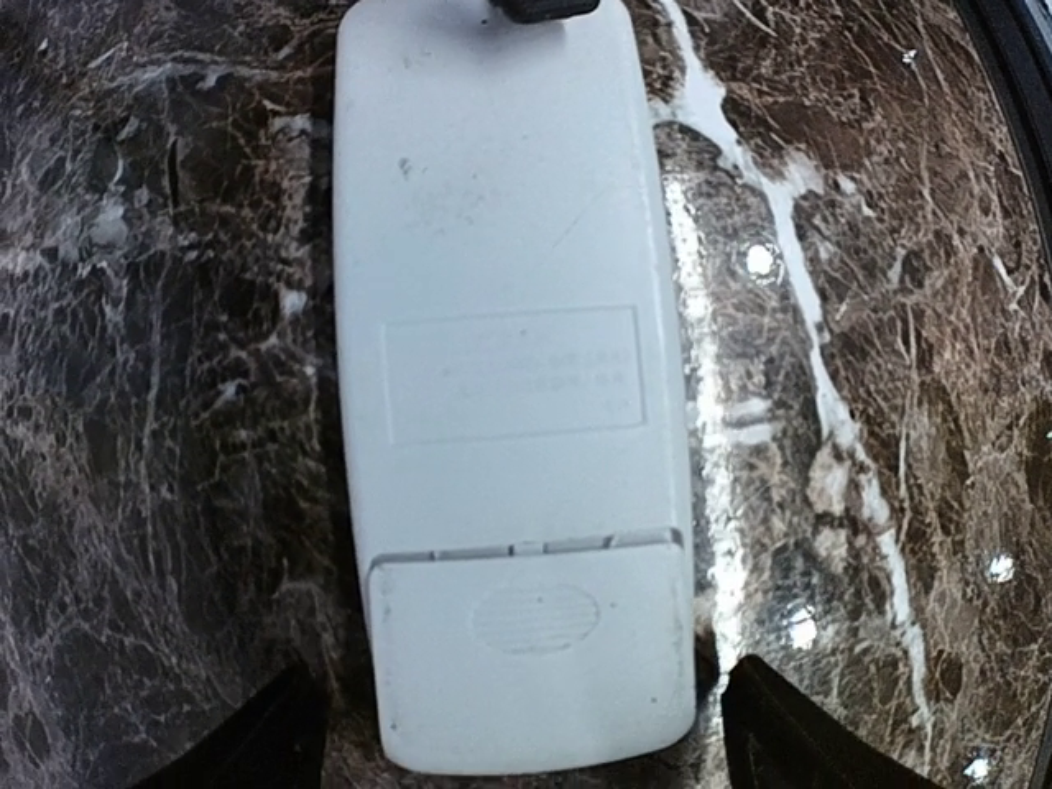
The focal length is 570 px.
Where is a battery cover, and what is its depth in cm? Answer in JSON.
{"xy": [535, 648], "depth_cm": 8.0}
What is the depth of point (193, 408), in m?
0.098
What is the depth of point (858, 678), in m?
0.101
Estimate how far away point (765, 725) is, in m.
0.074
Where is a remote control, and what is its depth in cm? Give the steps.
Pixel: (510, 331)
Opposite edges: (340, 393), (683, 371)
Apparent size = √((683 - 340)² + (393 - 371)²) = 344 px
Actual size ≈ 5.2 cm
Depth = focal length · actual size / apparent size = 570 · 5.2 / 344 = 8.6 cm
